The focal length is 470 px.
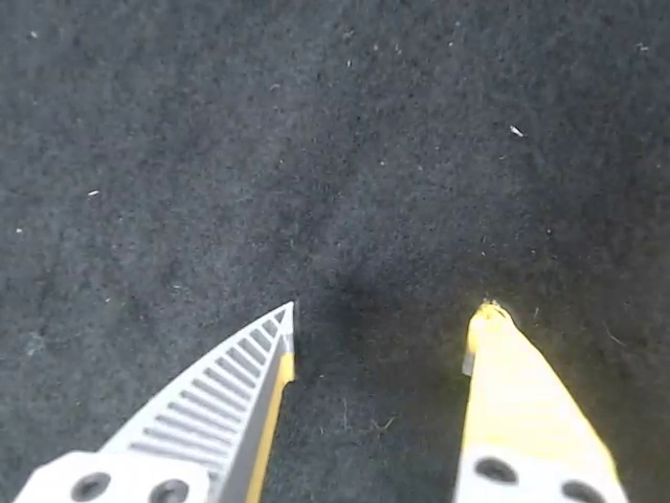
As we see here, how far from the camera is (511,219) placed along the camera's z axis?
136 millimetres

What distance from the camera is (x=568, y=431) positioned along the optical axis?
83mm

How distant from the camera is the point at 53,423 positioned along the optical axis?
14.4cm

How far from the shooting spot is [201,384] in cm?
9.7

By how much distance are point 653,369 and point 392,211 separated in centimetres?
9.1

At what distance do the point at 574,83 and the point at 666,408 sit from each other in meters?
0.10

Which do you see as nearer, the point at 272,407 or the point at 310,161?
the point at 272,407

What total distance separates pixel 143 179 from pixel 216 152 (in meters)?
0.02

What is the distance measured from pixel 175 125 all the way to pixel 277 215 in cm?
3.8

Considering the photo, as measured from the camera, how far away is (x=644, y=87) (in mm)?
132

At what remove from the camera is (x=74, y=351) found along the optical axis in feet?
0.46

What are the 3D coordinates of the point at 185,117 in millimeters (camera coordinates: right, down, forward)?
(-39, -36, 134)

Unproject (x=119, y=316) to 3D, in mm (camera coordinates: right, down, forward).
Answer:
(-60, 21, 140)

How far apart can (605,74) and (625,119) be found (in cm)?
1.4

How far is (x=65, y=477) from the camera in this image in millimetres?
70

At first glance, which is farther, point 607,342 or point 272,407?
point 607,342

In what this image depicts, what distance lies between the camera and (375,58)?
0.13 meters

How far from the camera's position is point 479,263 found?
0.452 ft

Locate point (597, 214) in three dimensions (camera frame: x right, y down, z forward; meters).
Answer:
(0.078, -0.009, 0.136)

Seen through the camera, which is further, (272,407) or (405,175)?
(405,175)

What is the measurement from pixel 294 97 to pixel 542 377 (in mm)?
93
